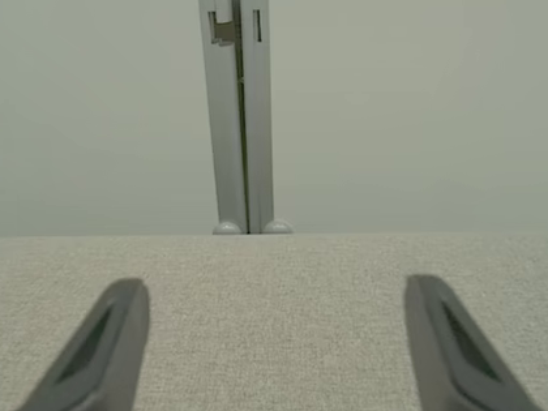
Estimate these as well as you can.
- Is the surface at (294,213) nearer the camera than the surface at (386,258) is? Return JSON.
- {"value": false}
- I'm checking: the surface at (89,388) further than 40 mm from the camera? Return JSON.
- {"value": true}
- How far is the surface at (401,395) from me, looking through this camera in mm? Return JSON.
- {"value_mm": 332}
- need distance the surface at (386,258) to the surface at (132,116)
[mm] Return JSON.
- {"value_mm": 422}
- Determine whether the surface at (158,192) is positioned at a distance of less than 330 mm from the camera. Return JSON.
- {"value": false}
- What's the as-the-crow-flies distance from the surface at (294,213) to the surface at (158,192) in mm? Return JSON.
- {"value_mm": 174}
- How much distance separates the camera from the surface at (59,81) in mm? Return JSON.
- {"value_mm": 767}
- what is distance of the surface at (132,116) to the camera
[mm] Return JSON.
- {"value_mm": 782}
